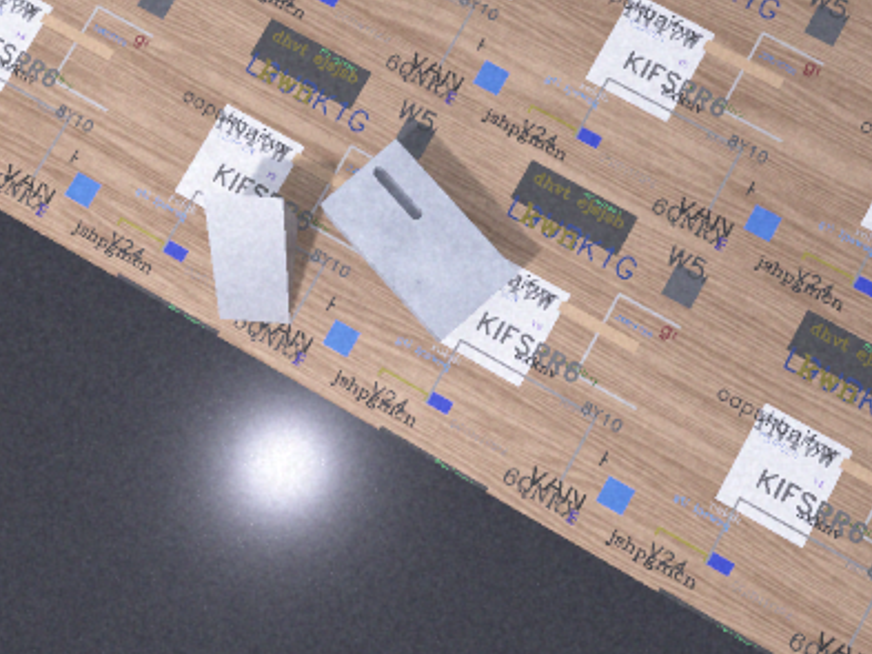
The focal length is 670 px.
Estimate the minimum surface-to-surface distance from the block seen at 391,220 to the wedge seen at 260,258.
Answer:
~35 millimeters
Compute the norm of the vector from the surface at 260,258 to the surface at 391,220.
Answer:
~155 millimeters
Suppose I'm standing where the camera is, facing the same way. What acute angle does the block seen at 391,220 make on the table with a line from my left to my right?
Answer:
~49 deg
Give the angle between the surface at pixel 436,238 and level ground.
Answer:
~0 deg
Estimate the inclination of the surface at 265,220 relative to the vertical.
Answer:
~49 deg
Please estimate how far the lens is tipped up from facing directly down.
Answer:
~4 deg
